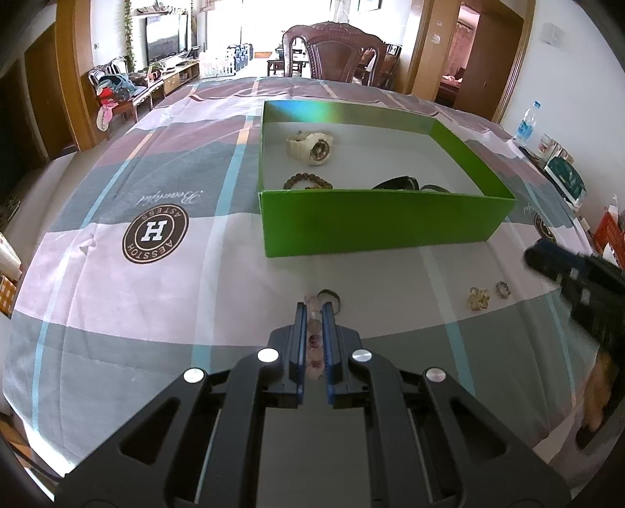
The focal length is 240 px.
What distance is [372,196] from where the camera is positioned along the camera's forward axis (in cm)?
16.7

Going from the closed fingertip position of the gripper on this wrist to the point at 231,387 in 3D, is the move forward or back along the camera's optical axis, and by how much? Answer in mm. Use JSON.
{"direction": "back", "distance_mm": 73}

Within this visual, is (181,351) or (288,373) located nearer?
(288,373)

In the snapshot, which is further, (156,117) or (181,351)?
(156,117)

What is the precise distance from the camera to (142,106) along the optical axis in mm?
2239

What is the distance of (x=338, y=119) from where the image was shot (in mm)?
310

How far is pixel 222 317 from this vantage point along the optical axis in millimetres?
171

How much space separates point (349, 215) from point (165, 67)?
175.24 inches

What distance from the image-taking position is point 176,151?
31.0 cm

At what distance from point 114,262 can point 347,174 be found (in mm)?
294

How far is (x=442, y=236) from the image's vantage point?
22.6 centimetres

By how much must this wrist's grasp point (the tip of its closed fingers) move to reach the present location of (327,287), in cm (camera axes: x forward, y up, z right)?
(6.7, 0.2, 1.2)

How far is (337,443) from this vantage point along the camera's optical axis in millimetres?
121

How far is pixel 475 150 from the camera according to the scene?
43.4cm

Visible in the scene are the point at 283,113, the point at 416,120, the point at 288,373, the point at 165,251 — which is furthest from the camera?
the point at 416,120

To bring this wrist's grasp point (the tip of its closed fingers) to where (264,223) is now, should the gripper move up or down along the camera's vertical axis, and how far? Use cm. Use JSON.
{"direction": "up", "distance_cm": 5.3}

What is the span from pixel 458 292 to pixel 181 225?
0.289 metres

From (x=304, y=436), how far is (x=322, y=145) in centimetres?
30.4

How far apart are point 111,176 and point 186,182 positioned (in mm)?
161

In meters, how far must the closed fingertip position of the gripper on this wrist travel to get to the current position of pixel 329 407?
0.076

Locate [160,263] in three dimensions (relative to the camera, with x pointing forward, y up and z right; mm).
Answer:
(192, -14, -142)

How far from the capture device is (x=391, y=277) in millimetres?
210

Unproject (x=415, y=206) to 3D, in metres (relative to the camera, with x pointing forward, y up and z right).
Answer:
(0.182, 0.034, 0.083)

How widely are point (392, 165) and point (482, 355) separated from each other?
0.275m

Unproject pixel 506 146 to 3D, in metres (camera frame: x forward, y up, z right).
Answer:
(0.552, 0.339, 0.647)

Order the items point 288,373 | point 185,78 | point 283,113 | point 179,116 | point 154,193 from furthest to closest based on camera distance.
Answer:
point 185,78 → point 179,116 → point 283,113 → point 154,193 → point 288,373

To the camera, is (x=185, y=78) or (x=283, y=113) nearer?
(x=283, y=113)
